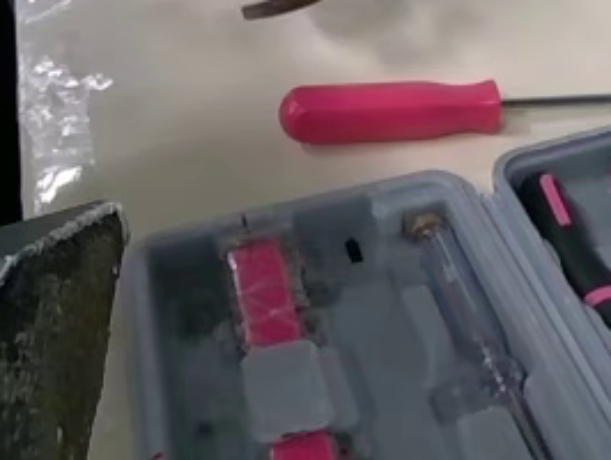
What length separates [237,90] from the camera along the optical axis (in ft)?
1.262

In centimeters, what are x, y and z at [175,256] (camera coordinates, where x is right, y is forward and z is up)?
(-4.2, 29.8, -0.8)

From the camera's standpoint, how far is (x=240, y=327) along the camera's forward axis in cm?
27.1

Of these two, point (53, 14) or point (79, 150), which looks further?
point (53, 14)

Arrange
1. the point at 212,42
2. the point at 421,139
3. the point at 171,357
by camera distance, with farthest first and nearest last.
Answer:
1. the point at 212,42
2. the point at 421,139
3. the point at 171,357

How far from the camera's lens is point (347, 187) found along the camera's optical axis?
1.094 feet

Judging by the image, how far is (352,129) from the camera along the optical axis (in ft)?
1.153

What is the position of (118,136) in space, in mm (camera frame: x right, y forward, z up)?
(-76, 369, 38)

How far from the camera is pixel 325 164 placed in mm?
345

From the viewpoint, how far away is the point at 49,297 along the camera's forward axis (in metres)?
0.081

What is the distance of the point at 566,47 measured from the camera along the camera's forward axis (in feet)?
1.273

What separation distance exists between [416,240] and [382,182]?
0.025 metres

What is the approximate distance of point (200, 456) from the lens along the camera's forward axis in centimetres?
24.9

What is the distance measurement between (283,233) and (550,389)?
0.339 feet

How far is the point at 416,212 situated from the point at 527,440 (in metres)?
0.091

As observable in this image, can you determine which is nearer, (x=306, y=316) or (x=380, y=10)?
(x=306, y=316)

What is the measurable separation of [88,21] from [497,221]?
0.247 meters

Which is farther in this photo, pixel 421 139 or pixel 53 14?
pixel 53 14

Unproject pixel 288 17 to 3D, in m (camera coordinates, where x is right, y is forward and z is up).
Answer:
(-0.009, 0.427, 0.101)

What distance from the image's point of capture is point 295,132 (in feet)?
1.162

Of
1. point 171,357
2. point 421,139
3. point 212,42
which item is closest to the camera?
point 171,357

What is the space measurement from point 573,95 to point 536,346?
0.494 ft

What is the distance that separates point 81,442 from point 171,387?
179 mm
